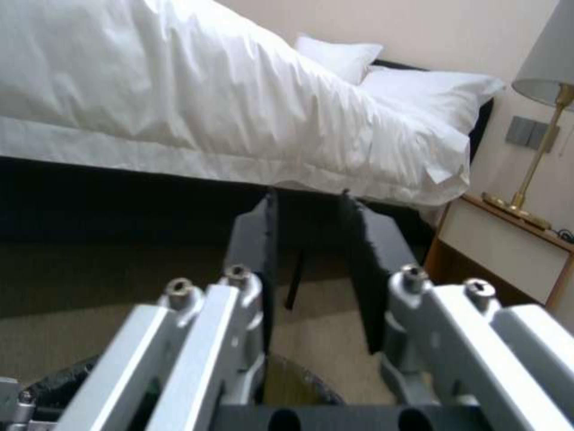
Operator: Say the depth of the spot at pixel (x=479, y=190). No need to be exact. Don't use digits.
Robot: one hundred forty-six centimetres
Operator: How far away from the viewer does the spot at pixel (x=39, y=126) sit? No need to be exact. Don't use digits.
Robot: thirty-eight centimetres
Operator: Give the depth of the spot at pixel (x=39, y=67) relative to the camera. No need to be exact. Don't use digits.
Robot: thirty-five centimetres
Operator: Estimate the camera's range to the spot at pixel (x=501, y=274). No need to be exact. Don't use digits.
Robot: one hundred three centimetres
